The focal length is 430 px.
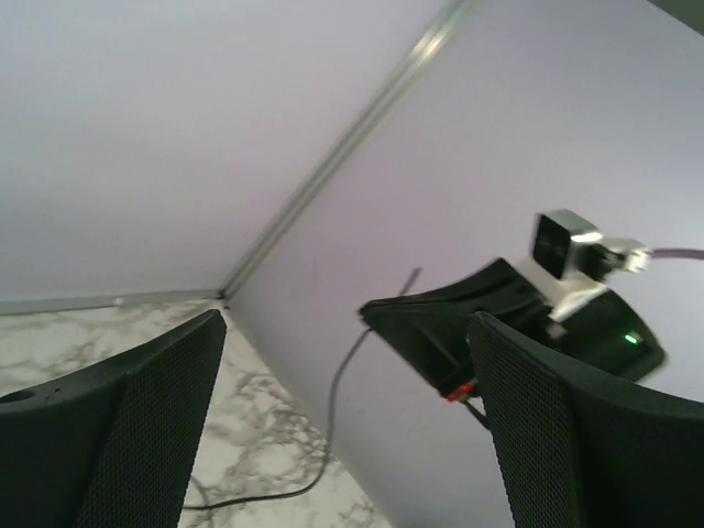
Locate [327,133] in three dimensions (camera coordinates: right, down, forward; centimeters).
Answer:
(-4.9, -26.4, 86.2)

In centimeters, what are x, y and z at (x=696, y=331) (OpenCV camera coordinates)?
(54.2, 10.4, 66.8)

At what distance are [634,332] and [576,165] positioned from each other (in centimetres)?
50.8

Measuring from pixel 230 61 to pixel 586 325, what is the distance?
54.1 centimetres

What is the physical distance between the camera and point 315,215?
95.1cm

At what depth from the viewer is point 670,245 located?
683 millimetres

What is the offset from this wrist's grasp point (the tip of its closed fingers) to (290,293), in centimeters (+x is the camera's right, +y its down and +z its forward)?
(-13.1, 4.4, 82.4)

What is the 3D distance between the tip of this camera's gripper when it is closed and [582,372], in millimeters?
81

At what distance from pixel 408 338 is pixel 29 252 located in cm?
56.9

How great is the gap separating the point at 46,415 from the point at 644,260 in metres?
0.346

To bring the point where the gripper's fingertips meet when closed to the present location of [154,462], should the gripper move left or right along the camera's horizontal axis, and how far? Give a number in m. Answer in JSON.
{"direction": "left", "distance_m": 0.038}

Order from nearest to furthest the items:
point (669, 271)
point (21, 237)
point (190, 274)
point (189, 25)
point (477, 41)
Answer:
point (189, 25)
point (21, 237)
point (669, 271)
point (477, 41)
point (190, 274)

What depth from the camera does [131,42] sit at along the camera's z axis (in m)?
0.481

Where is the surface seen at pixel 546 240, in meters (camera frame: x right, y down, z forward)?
(0.146, -0.019, 0.322)

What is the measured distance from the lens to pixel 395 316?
11.66 inches

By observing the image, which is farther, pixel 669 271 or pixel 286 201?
pixel 286 201

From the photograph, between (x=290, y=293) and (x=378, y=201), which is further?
(x=290, y=293)

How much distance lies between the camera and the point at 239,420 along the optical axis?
2.396ft

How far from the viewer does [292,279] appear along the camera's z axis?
973 mm

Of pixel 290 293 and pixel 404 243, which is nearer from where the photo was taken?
pixel 404 243

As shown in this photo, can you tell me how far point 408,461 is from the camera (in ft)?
2.808

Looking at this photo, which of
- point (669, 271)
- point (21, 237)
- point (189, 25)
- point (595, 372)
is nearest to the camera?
point (595, 372)

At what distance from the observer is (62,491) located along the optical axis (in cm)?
6.7

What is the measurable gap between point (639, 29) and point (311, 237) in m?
0.697

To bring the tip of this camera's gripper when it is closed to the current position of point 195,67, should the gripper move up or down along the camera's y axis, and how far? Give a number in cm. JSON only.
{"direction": "up", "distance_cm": 27.6}

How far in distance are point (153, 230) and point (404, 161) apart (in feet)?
1.602

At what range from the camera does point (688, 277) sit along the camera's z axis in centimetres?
67.4
